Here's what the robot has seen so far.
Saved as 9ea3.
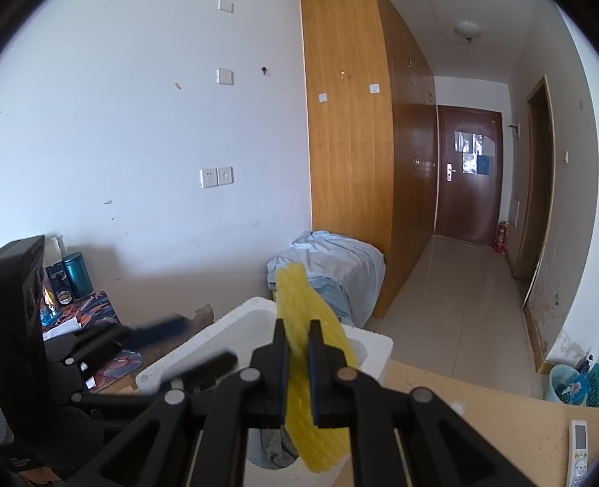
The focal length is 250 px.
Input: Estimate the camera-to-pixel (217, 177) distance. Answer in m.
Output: roughly 1.10 metres
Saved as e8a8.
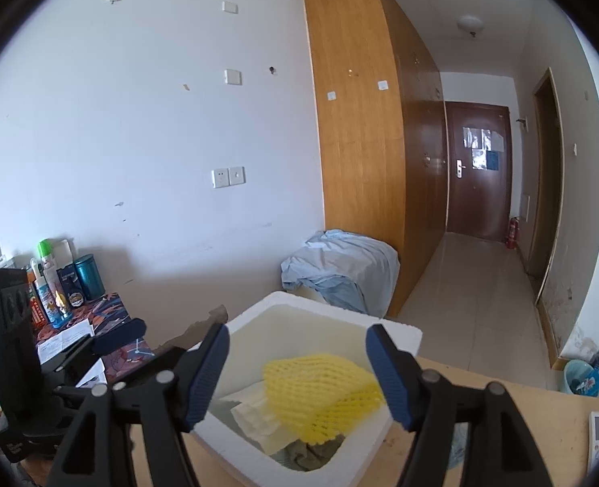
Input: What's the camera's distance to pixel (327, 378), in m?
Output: roughly 0.14 metres
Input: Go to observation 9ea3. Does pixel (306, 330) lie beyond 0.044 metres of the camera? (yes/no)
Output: yes
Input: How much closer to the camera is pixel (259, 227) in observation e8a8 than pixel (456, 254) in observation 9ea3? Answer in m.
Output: 1.39 metres
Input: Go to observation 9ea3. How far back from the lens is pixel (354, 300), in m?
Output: roughly 1.27 metres
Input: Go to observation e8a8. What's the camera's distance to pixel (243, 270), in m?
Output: roughly 1.26 metres
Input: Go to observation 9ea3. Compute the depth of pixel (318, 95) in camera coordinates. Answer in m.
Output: roughly 1.44 metres
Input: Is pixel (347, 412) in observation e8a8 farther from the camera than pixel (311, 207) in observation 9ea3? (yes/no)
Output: no
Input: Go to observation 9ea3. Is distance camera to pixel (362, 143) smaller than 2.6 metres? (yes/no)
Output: yes
